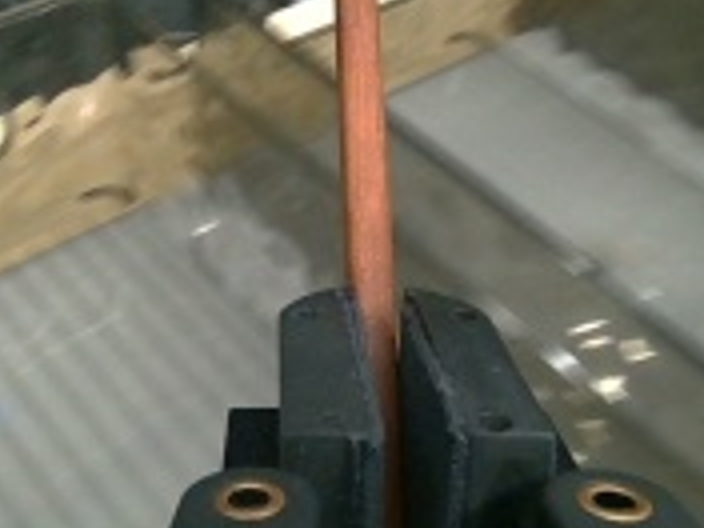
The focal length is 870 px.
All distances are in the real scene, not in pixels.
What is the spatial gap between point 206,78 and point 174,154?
0.039 metres

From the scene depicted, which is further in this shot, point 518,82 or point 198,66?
point 518,82

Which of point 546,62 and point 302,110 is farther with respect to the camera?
point 546,62

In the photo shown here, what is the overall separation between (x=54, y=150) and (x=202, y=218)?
53 millimetres

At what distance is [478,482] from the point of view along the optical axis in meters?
0.076

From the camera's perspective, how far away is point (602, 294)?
19.2 centimetres

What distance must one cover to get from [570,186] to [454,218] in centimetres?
12.7

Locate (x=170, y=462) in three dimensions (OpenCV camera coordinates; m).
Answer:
(-0.050, 0.054, 0.230)

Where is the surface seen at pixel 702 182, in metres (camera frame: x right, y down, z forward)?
(0.132, -0.031, 0.340)

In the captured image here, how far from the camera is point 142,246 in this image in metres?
0.283

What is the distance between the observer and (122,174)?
0.954ft

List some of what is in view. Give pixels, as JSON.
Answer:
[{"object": "chopstick", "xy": [366, 130]}]

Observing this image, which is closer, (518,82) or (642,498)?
(642,498)

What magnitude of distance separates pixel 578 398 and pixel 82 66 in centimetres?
17.5

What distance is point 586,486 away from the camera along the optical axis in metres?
0.071

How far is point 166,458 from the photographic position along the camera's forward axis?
0.231 m

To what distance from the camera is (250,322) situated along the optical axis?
26.7 centimetres

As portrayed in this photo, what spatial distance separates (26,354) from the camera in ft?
0.818
